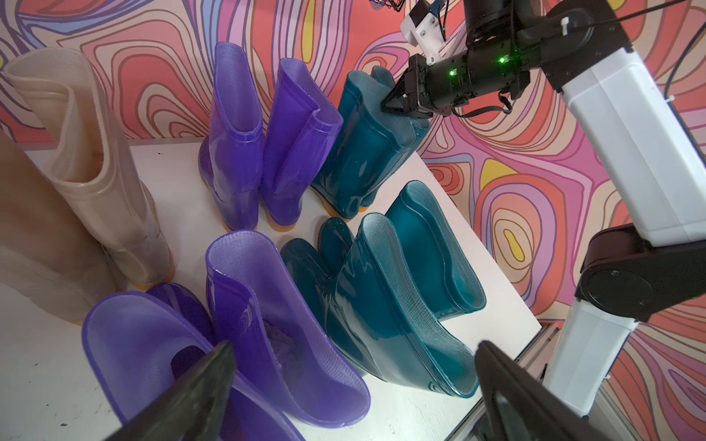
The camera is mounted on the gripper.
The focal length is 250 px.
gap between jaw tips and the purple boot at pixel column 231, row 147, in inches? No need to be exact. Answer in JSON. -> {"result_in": 11}
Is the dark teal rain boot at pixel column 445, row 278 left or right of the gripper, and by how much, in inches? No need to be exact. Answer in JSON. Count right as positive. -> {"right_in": 4}
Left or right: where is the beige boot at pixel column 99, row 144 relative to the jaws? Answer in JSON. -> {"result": "left"}
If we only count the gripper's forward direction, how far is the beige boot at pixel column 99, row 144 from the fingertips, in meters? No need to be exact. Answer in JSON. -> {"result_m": 0.15}
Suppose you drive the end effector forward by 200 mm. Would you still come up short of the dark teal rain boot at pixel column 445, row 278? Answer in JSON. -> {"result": false}
